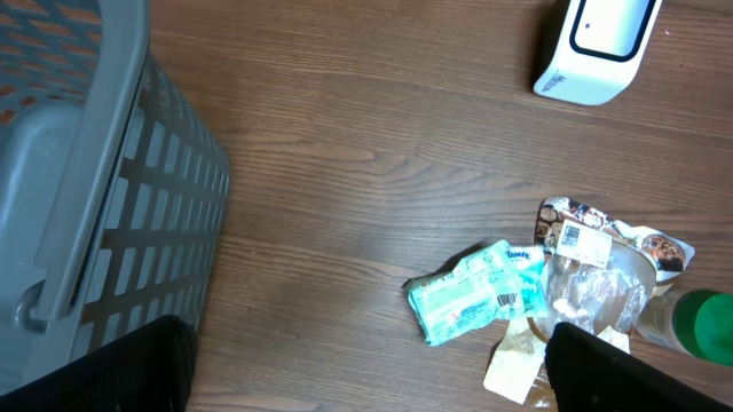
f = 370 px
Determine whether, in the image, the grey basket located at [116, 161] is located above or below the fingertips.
above
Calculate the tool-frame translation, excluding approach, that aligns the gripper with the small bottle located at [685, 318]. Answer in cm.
30.3 to the right, 17.8 down
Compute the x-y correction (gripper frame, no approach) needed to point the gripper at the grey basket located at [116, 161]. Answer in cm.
10.5 to the left, 2.1 up
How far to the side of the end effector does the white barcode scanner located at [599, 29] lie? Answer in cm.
23.5 to the right
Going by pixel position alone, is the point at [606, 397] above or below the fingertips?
below
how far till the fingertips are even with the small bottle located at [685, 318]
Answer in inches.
7.8
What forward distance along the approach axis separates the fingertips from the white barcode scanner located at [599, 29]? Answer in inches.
13.6
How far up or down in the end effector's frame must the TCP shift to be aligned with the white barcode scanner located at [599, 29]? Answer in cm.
7.0 up
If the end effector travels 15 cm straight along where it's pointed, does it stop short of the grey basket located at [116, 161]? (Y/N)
N
